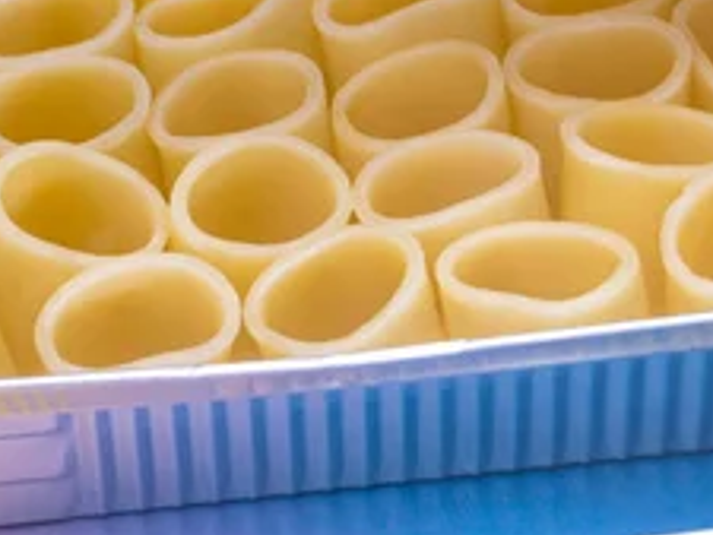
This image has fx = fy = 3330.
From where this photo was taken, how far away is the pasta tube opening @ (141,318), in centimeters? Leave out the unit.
51.6
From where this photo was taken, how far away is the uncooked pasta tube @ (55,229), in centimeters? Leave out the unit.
53.5
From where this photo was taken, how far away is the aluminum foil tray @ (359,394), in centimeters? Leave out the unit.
49.1
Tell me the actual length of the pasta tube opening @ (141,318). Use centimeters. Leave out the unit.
3.1
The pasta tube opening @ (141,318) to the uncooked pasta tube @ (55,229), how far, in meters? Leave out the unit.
0.028
